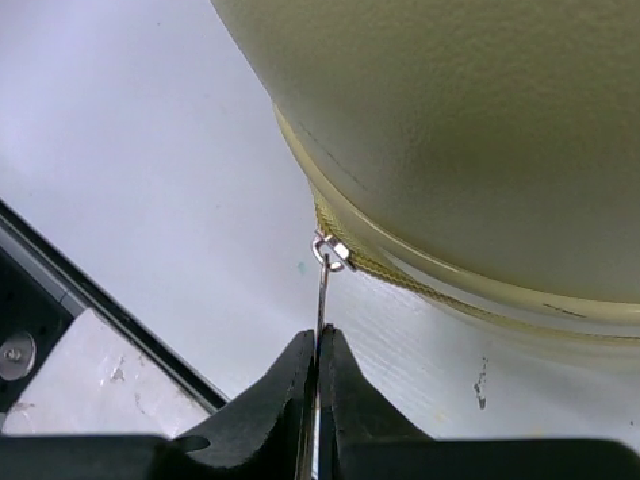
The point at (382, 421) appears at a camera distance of 8.4 centimetres.
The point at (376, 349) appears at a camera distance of 23.7 centimetres.
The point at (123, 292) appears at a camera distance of 30.5 centimetres.
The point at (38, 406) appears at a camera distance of 30.0 centimetres.
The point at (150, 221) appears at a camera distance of 31.5 centimetres.
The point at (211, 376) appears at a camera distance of 26.5 centimetres.
